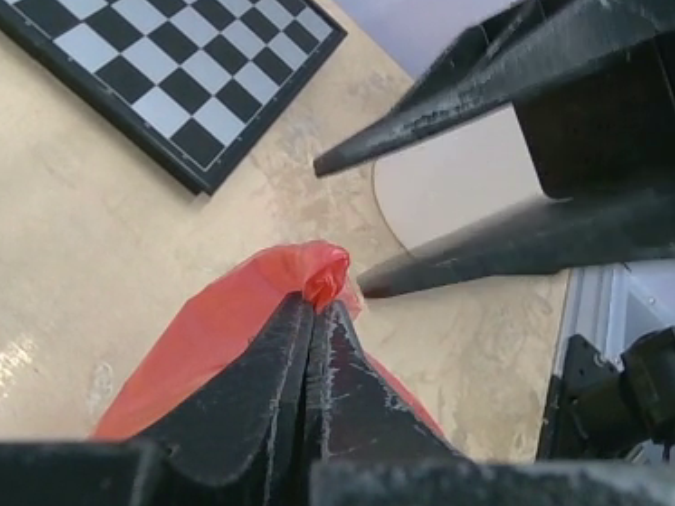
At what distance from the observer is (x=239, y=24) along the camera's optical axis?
25.15 inches

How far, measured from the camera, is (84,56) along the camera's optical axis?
50.8 centimetres

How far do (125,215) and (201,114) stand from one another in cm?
11.0

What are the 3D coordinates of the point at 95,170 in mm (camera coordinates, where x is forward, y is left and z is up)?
(492, 169, 58)

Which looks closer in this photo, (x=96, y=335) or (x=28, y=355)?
(x=28, y=355)

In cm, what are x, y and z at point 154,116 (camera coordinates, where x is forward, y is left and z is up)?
(52.2, 13.6, 10.2)

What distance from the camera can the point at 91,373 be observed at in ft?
1.391

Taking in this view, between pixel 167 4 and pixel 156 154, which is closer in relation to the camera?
pixel 156 154

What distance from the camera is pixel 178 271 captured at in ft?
1.623

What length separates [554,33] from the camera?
15.5 cm

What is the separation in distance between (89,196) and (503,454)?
393mm

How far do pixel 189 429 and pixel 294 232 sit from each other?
19.78 inches

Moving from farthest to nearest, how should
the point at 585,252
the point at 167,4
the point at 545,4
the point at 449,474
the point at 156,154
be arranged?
1. the point at 167,4
2. the point at 156,154
3. the point at 545,4
4. the point at 585,252
5. the point at 449,474

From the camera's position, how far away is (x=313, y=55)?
688 millimetres

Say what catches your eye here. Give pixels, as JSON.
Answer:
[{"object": "film", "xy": [207, 337]}]

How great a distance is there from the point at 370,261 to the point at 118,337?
24.5cm

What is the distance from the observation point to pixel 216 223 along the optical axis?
1.761ft

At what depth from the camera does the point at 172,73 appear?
55.5cm
